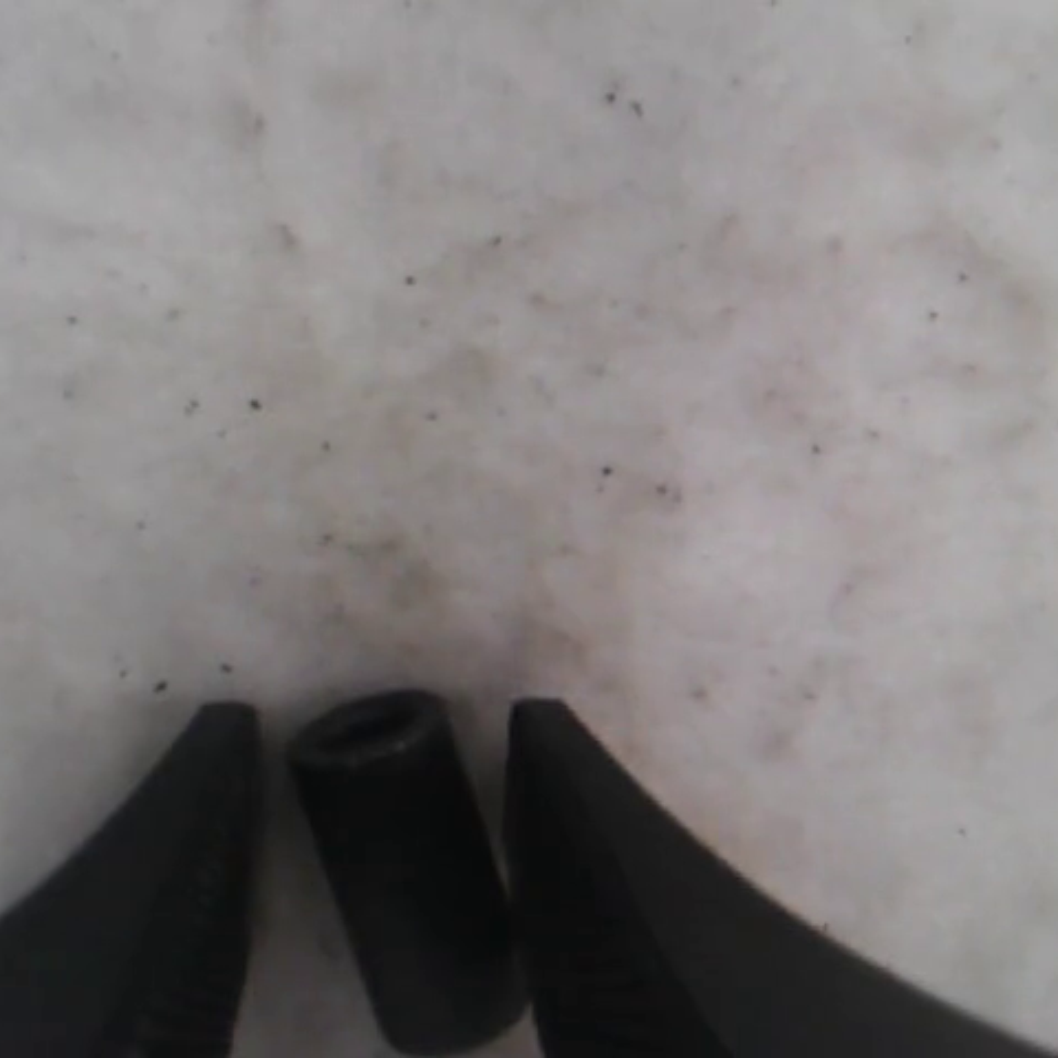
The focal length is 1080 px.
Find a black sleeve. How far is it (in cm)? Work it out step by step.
Location: (406, 884)
Endpoints: (335, 900), (490, 850)
Apparent size = √((490 − 335)² + (900 − 850)²) = 163 px
Actual size ≈ 1.7 cm
Distance = focal length × actual size ÷ apparent size = 1080 × 1.7 ÷ 163 = 11.3 cm
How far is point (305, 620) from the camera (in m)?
0.120
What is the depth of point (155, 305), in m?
0.114
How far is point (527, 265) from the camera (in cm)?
11.9
